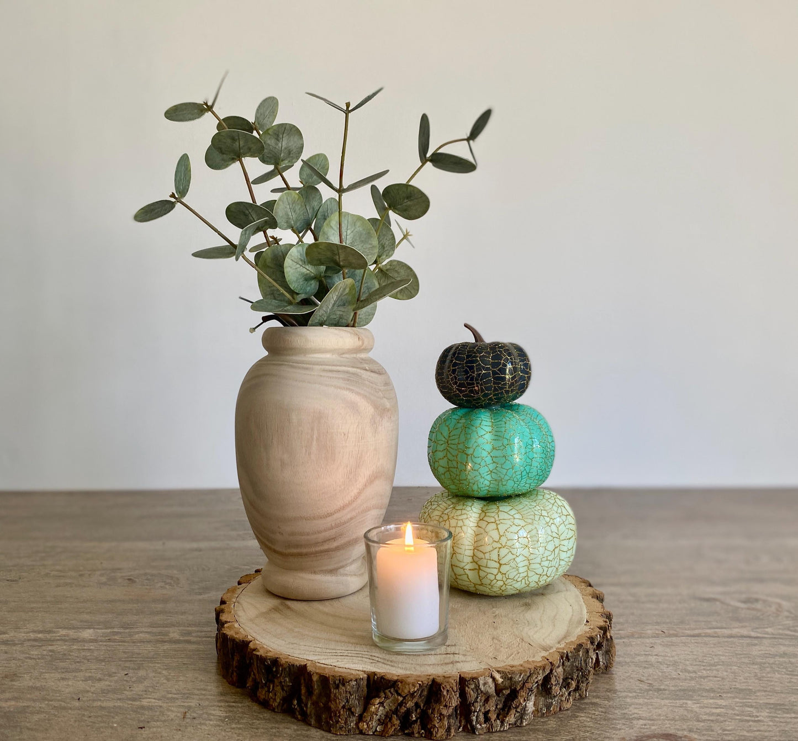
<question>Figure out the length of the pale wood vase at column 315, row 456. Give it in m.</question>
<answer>about 0.145 metres</answer>
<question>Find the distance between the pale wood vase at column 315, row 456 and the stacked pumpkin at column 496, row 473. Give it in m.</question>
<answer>about 0.103 metres</answer>
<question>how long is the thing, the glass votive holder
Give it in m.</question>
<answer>about 0.064 metres</answer>
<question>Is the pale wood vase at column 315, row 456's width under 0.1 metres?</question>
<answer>yes</answer>
